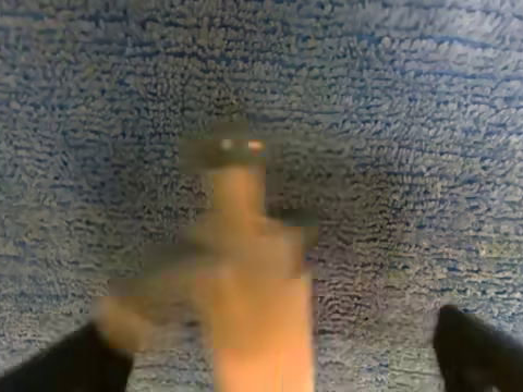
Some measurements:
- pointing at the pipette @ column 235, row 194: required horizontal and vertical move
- 15 mm left and 26 mm up.
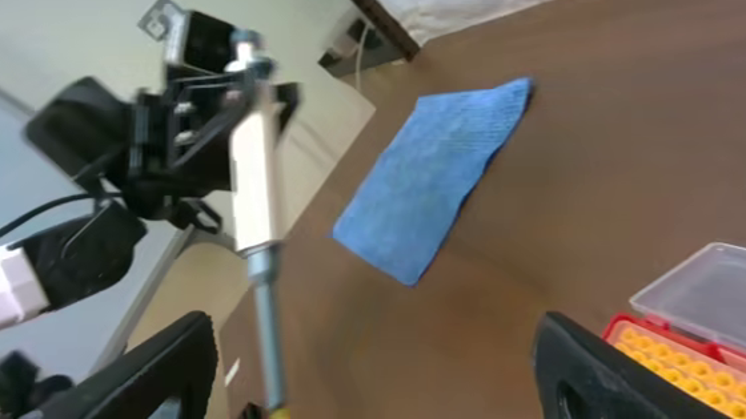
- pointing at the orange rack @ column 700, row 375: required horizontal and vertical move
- 149 mm right and 99 mm down.
